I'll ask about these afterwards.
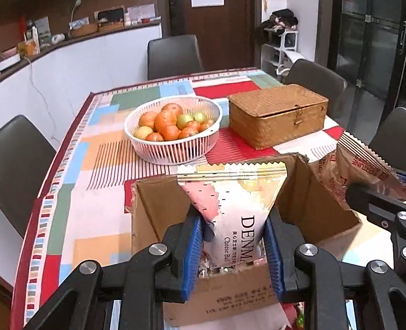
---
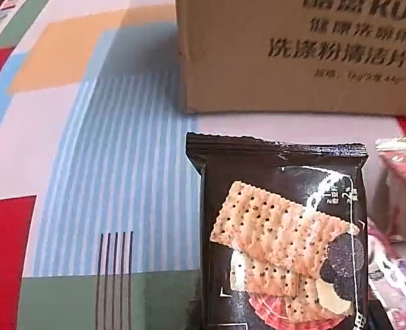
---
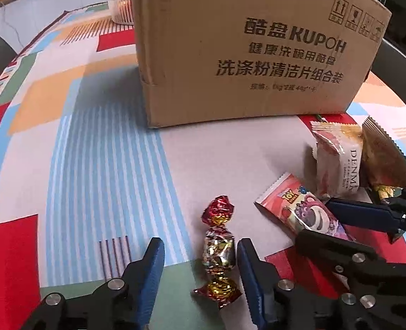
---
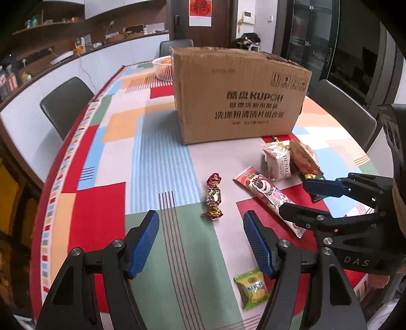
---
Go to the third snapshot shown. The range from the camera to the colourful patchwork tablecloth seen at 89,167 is one hundred fifty-three millimetres.
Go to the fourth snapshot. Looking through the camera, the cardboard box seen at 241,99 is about two hundred nine millimetres away.
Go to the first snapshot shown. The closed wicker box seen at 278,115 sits five hundred thirty millimetres from the camera.
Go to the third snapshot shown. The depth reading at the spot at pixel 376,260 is seventy-three millimetres.
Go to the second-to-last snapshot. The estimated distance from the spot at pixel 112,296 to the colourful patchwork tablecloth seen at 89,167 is one hundred fourteen millimetres.
